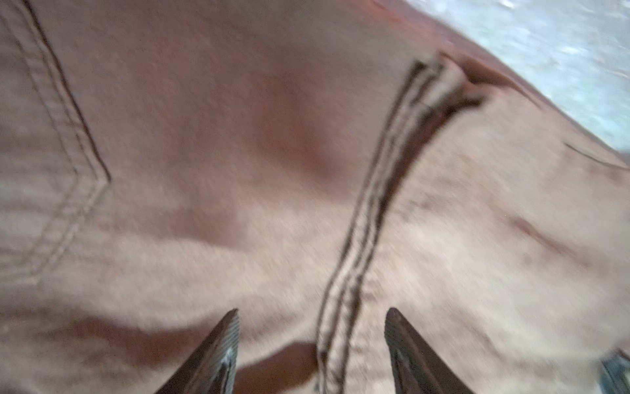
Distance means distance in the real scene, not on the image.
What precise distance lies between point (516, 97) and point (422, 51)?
0.234ft

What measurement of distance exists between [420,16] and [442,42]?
0.018 m

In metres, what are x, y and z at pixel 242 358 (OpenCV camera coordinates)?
(-0.045, 0.098, 0.142)

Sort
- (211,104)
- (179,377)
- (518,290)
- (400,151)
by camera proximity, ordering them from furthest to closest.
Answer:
(518,290) → (400,151) → (211,104) → (179,377)

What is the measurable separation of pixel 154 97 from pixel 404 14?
5.03 inches

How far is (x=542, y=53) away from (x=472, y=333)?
0.184 metres

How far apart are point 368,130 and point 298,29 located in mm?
59

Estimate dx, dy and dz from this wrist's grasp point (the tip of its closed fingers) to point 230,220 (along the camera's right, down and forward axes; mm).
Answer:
(-46, -38, 30)

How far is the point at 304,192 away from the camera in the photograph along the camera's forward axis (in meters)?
0.129

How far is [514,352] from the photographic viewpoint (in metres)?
0.185

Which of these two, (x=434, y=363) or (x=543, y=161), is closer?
(x=434, y=363)

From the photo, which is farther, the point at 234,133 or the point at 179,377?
the point at 234,133

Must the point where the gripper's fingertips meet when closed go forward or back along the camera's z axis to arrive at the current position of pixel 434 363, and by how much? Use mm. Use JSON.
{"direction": "back", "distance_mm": 29}

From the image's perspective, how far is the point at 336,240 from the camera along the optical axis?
13.8cm

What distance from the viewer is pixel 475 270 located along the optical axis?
0.150 metres

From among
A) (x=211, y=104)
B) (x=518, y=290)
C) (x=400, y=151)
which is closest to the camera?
(x=211, y=104)

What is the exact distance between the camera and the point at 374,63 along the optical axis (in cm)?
11.7

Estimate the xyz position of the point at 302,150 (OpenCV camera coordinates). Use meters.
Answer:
(-0.006, -0.023, 0.122)

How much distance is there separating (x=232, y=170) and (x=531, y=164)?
0.626ft

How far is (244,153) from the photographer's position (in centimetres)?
11.6

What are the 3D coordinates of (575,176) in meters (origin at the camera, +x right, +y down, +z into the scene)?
(0.185, -0.013, 0.156)

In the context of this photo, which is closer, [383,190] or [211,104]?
[211,104]

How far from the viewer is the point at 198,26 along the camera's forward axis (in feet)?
0.316

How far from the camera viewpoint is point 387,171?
132mm

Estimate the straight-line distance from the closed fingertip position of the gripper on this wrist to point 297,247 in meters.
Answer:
0.047

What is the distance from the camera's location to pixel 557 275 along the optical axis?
17.4cm

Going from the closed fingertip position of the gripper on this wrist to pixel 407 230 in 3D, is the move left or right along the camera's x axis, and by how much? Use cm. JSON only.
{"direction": "right", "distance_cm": 5.9}
